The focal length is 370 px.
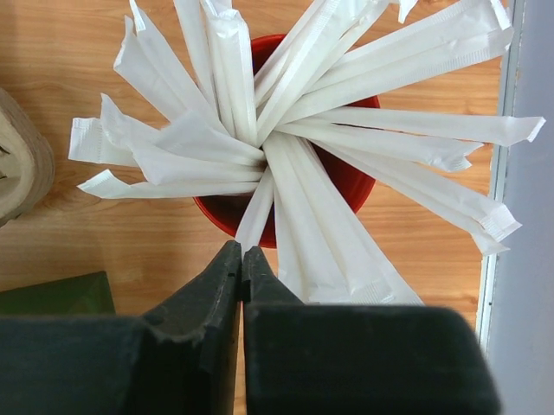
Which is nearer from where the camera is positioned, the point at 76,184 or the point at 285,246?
the point at 285,246

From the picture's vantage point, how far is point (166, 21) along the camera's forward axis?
11.91 inches

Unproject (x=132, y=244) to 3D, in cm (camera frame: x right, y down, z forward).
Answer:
(-12.7, 3.2, 32.0)

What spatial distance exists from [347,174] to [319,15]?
87 millimetres

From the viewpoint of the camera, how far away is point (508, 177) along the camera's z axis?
0.444 meters

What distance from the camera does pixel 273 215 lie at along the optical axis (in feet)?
0.575

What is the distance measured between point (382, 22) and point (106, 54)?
0.244 m

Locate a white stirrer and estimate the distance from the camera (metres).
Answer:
[256,216], 0.167 metres

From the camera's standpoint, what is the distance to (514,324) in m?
0.434

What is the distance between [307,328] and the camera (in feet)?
0.111

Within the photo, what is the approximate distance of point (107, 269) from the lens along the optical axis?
0.318m

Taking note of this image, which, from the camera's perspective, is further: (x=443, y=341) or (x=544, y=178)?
(x=544, y=178)

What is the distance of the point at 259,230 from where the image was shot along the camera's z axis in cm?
16.3

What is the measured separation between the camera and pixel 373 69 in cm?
17.3

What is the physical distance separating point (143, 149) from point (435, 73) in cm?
12.2

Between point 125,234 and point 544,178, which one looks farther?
point 544,178

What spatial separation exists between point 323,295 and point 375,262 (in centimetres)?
2.4

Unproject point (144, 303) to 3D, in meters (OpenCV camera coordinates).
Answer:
(-0.120, 0.087, 0.328)

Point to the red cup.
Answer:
(343,179)
